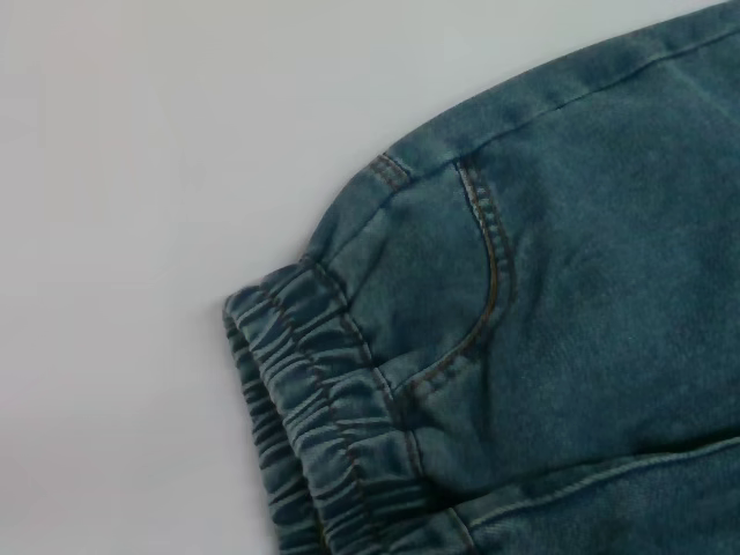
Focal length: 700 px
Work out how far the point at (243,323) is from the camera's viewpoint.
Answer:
approx. 11.3 inches
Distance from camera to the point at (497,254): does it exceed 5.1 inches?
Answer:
yes
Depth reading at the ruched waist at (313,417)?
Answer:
approx. 10.5 inches
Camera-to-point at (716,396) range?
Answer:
approx. 10.6 inches
